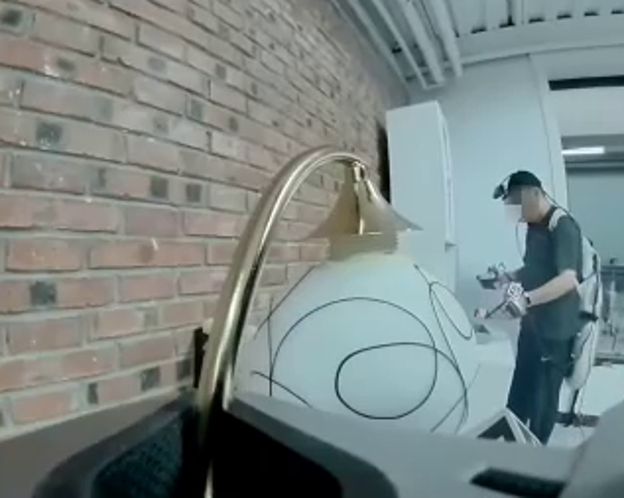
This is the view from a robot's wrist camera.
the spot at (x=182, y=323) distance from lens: 0.511 m
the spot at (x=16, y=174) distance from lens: 0.249 m
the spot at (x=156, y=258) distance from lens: 0.457 m
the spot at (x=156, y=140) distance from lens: 0.449 m
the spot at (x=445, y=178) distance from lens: 1.426 m
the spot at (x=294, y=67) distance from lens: 0.862 m
